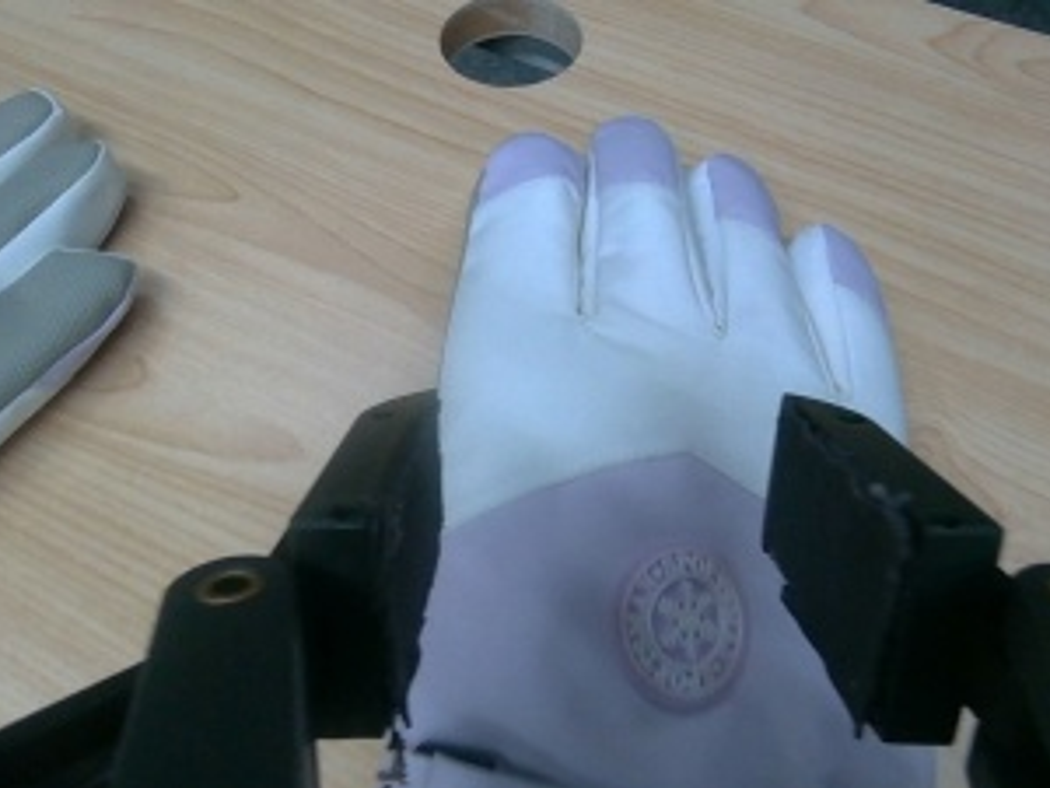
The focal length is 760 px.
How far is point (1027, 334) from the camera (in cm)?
20.9
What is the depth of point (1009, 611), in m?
0.066
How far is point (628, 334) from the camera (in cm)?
16.4
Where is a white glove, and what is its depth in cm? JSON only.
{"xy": [666, 351], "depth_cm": 16.2}
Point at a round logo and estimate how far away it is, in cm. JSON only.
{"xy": [684, 632], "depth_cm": 14.0}
